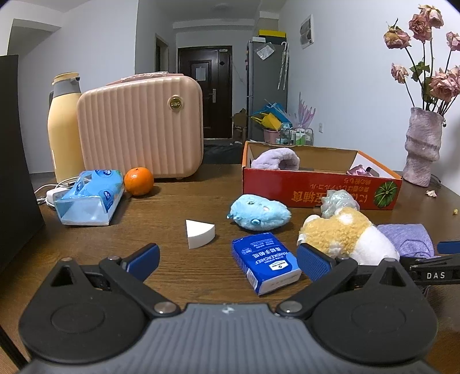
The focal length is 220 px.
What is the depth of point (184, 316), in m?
0.055
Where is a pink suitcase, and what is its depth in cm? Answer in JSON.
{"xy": [146, 121], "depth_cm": 41.8}
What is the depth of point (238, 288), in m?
0.214
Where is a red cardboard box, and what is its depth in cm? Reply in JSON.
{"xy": [376, 192], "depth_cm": 34.2}
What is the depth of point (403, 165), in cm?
77.6
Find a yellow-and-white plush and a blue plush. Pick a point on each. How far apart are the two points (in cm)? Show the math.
Yellow-and-white plush: at (347, 233), depth ≈ 22.2 cm
Blue plush: at (253, 212), depth ≈ 29.5 cm
Difference in the image plane ≈ 10.8 cm
Depth difference = 29.5 - 22.2 = 7.3 cm
Straight-line distance = √(difference in the image plane² + depth difference²) = √(10.8² + 7.3²) = 13.0 cm
